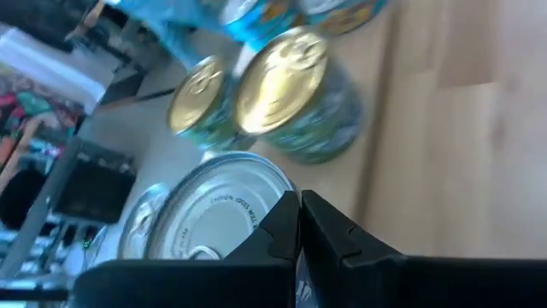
Which side of the image would the gold-lidded tin seen at x=299, y=107 move toward on its way to the silver tin seen at x=145, y=210, the left or the right?
left

What is the camera-frame offset (left/right, up/down, forward/back) of the gold lid seen at x=282, y=77 relative to the silver tin seen at x=145, y=210? (in metres) No need to be exact. Positive means right and down and forward.
(0.12, -0.10, -0.05)

Does the gold-lidded tin seen at x=299, y=107 measure wider than 0.053 metres? (yes/no)
yes

Which vertical direction in the image is the gold-lidded tin seen at x=299, y=107 from the silver tin seen at x=145, y=210? Answer up or down.
up

